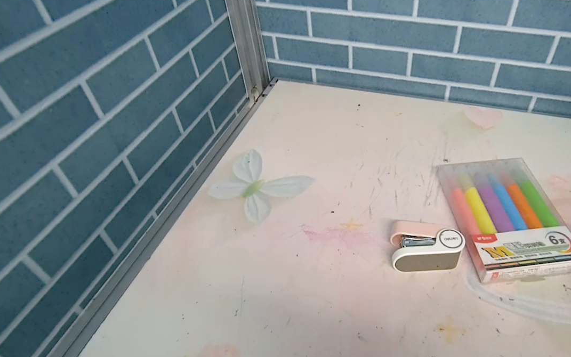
[request] Point column 237, row 258 or the stapler at column 427, row 248: which one is nearer the camera?
[reply] The stapler at column 427, row 248
[request] Depth to the highlighter pack at column 513, row 219, please. No need to be exact.
[reply] 0.32 meters
[request] From where the camera sits, does point column 235, row 192 lie nearer than point column 383, row 73?
[reply] Yes
[request] What's the z-distance of point column 513, row 111 from the camera? No need to be exact.
[reply] 0.47 meters
